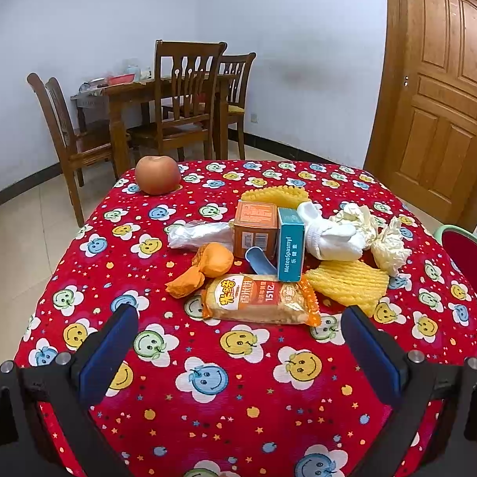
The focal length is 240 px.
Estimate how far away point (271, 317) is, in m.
0.188
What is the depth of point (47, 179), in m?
1.771
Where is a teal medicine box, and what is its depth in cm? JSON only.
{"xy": [291, 244], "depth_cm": 18.7}
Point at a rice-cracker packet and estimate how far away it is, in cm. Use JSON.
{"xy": [258, 299], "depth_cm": 19.1}
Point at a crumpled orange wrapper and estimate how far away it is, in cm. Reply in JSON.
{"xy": [201, 270], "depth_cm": 21.3}
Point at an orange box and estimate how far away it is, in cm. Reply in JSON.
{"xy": [255, 228], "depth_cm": 23.7}
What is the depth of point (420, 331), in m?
0.182
